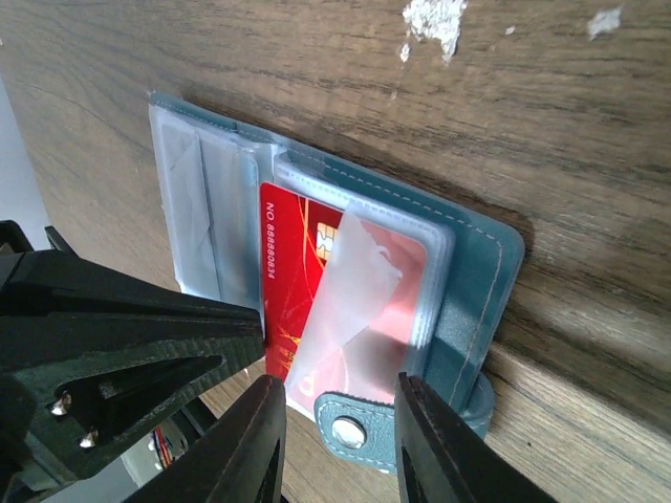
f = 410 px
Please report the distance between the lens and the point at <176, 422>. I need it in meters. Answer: 0.338 meters.
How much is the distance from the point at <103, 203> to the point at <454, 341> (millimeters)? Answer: 295 millimeters.
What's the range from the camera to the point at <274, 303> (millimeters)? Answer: 137 millimeters.
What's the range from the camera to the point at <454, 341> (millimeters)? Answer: 102 millimeters.
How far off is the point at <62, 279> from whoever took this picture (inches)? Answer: 5.1 inches.
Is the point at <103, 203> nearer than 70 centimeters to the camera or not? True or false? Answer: True.
